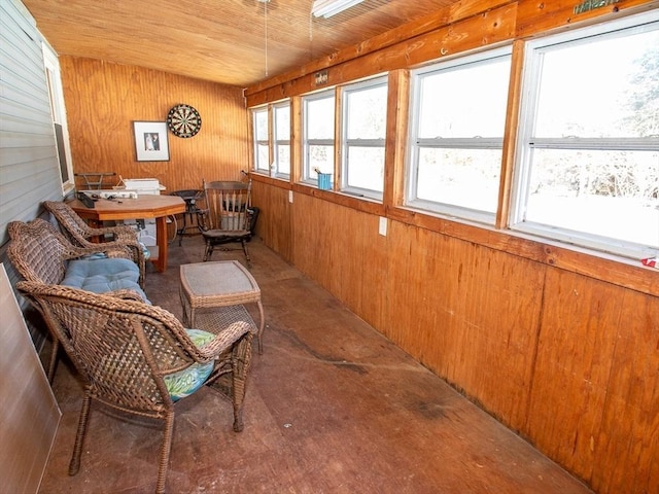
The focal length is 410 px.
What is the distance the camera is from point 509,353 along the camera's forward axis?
6.62ft

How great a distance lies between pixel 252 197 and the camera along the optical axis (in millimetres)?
5965

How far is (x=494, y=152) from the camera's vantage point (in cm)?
215

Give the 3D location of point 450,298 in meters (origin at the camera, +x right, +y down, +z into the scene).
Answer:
(0.69, 0.30, 2.36)

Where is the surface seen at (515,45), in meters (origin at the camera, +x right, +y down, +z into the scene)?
(0.85, -0.92, 1.87)

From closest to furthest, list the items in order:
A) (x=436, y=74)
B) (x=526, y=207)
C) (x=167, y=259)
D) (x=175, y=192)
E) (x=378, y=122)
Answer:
(x=526, y=207)
(x=436, y=74)
(x=378, y=122)
(x=167, y=259)
(x=175, y=192)

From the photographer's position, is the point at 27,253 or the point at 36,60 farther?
the point at 36,60

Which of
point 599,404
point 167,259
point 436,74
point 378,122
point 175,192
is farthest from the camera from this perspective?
point 175,192

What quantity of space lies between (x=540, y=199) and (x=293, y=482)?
166 cm

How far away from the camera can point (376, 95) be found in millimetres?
3123

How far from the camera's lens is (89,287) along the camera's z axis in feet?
7.95

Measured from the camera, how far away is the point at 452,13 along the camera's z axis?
7.07 ft

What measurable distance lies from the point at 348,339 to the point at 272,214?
8.74 ft

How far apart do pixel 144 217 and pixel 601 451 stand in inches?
144

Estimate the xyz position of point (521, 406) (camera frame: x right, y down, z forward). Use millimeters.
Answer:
(924, 765, 1974)

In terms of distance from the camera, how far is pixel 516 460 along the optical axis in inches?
72.9

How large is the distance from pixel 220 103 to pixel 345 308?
4024 millimetres

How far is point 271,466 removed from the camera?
176cm

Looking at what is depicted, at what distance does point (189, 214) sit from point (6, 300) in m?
4.34

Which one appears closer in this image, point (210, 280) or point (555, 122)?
point (555, 122)

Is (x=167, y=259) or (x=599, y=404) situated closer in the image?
(x=599, y=404)

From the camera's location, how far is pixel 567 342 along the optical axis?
5.68ft

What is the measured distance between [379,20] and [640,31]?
147 centimetres
